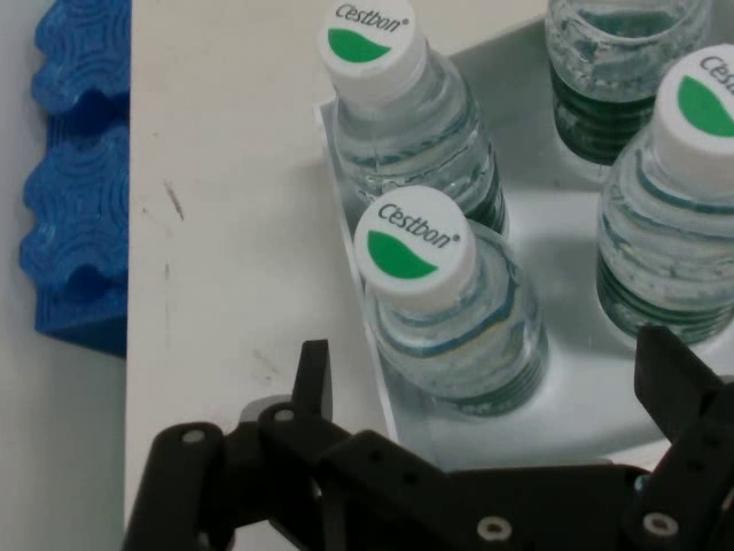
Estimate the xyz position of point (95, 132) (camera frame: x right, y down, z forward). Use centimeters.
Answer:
(-22.8, -11.9, 58.7)

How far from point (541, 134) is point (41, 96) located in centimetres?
42.1

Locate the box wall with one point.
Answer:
(368,328)

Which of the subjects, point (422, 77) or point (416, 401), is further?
point (416, 401)

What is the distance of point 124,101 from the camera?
0.56 m

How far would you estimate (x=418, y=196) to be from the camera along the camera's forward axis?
0.624 feet

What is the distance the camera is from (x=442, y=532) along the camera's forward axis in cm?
9.4

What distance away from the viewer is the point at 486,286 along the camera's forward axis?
214 millimetres

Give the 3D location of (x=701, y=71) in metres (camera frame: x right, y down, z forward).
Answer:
(0.086, -0.052, 0.180)

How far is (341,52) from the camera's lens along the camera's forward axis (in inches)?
8.31

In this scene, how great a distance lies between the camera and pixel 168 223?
44.3 centimetres

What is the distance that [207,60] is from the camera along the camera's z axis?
477mm

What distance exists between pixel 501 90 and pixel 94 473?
1.494ft

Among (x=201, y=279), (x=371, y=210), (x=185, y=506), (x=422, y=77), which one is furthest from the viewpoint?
(x=201, y=279)

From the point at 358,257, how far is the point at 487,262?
0.05m

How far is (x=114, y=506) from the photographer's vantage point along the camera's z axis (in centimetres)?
59.9

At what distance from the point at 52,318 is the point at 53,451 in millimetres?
104

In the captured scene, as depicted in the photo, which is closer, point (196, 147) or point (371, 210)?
point (371, 210)
